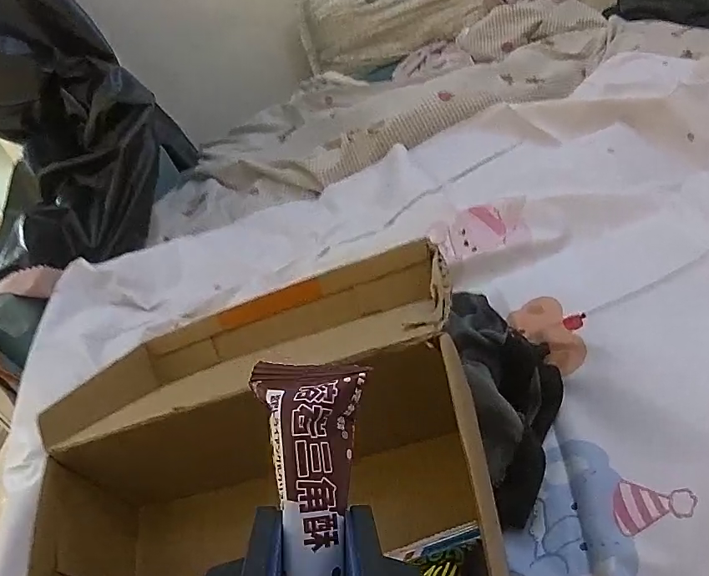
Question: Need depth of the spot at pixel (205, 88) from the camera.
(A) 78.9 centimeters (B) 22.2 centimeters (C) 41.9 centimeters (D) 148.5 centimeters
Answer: D

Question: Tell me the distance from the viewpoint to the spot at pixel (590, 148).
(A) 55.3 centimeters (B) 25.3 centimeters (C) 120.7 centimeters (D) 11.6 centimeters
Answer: A

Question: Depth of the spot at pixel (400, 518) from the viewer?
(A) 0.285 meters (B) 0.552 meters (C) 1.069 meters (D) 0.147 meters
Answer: A

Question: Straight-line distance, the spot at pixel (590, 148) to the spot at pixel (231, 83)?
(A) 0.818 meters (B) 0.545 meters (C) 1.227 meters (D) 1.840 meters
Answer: C

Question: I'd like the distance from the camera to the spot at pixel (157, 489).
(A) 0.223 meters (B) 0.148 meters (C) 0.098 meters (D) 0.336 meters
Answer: D

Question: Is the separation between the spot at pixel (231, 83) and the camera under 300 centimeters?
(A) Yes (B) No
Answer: A

